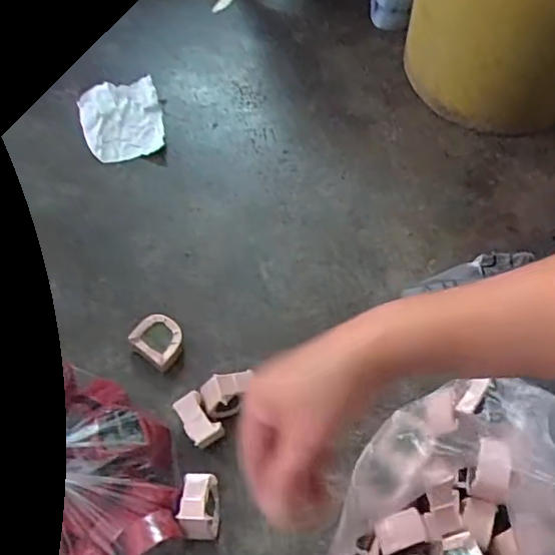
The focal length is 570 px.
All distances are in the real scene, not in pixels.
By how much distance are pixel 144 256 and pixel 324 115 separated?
11.60 inches

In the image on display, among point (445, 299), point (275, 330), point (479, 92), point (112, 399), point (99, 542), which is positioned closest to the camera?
point (445, 299)

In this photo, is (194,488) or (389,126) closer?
(194,488)

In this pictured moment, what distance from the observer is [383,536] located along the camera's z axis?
1.451 ft

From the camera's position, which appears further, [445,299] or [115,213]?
[115,213]

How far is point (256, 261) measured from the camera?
633 millimetres

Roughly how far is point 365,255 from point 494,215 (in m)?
0.173

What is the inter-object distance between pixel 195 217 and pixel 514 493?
0.421 metres

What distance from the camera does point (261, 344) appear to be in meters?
0.589

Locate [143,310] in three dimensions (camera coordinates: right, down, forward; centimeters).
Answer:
(-14.0, 3.4, 59.6)

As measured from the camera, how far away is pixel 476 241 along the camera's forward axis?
2.135 ft

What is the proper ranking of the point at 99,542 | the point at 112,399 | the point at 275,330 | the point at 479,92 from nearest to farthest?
1. the point at 99,542
2. the point at 112,399
3. the point at 275,330
4. the point at 479,92

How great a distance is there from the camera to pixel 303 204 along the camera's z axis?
0.671 m

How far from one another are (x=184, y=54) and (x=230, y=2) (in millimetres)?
118

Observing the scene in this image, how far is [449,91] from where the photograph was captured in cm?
70.9

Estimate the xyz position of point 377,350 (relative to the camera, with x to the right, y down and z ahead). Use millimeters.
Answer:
(57, 42, 327)

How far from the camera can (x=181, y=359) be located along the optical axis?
0.579 meters

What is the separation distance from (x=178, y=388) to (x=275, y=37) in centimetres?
50.8

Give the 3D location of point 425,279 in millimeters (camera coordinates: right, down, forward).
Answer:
(160, 2, 618)

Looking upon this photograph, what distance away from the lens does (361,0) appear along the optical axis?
0.788 m

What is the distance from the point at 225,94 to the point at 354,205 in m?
0.230

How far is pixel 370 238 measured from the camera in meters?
0.648
